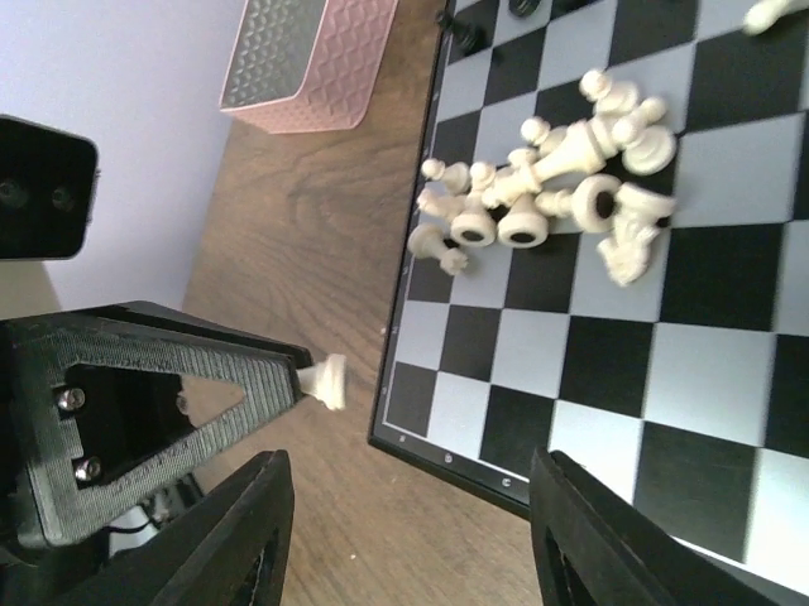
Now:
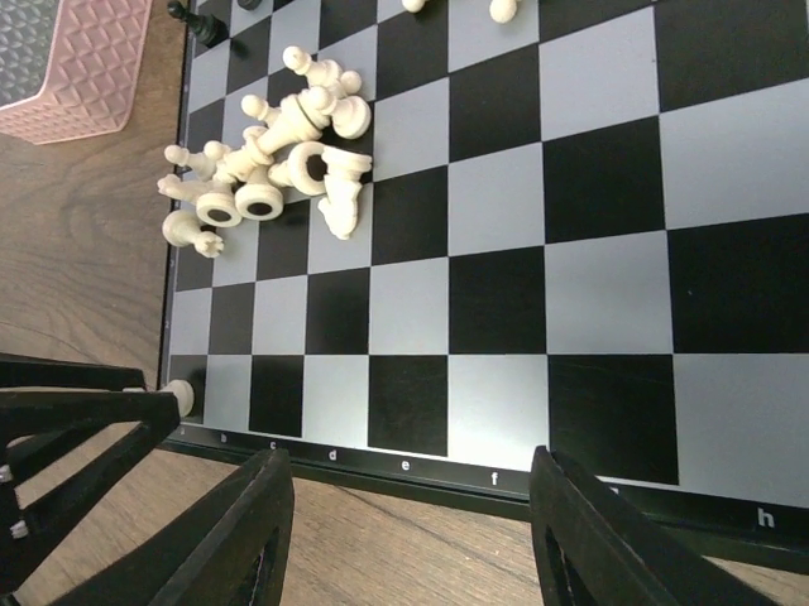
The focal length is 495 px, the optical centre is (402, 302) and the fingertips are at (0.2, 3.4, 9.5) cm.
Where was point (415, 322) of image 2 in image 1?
[713, 399]
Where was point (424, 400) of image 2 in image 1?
[716, 490]
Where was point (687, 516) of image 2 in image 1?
out of view
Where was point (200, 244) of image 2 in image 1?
[447, 261]
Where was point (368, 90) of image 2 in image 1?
[674, 120]
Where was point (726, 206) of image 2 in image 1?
out of view
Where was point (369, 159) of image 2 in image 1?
[672, 203]
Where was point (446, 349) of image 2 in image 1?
[758, 440]
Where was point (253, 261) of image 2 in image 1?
[501, 287]
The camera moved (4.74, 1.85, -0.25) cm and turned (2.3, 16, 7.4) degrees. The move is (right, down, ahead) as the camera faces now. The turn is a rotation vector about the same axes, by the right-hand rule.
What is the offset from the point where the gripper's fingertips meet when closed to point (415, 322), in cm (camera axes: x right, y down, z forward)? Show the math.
Same point in image 1: (713, 399)
Lens distortion: small
With the camera's turn undone = (713, 399) rotated by (-2.3, -16, -7.4) degrees = (556, 379)
Disparity in x = 556 − 415 = 141 px
Pixels from centre = 556 − 402 = 154 px
Depth = (focal length × move right − pixels from centre × move ahead) / disparity = (495 × 4.74 − 154 × (-0.25)) / 141 = (2346.3 − (-38.5)) / 141 = 2384.8 / 141 = 16.9 cm
Right of the camera = (x − centre x) × depth / focal length = (415 − 402) × 16.9 / 495 = 0.4 cm
Down from the camera = (y − centre y) × depth / focal length = (322 − 302) × 16.9 / 495 = 0.7 cm
Offset = (right, down, depth) − fingertips = (0.4, 0.7, 16.9) − (0.2, 3.4, 9.5) = (0.2, -2.7, 7.4) cm
Is that point where the fingertips would close? no
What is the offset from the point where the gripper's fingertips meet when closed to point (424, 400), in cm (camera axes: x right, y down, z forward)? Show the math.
Same point in image 1: (716, 490)
Lens distortion: small
With the camera's turn undone = (716, 490) rotated by (-2.3, -16, -7.4) degrees = (570, 458)
Disparity in x = 570 − 424 = 146 px
Pixels from centre = 570 − 402 = 168 px
Depth = (focal length × move right − pixels from centre × move ahead) / disparity = (495 × 4.74 − 168 × (-0.25)) / 146 = (2346.3 − (-42)) / 146 = 2388.3 / 146 = 16.4 cm
Right of the camera = (x − centre x) × depth / focal length = (424 − 402) × 16.4 / 495 = 0.7 cm
Down from the camera = (y − centre y) × depth / focal length = (400 − 302) × 16.4 / 495 = 3.2 cm
Offset = (right, down, depth) − fingertips = (0.7, 3.2, 16.4) − (0.2, 3.4, 9.5) = (0.5, -0.2, 6.9) cm
Is that point where the fingertips would close? no
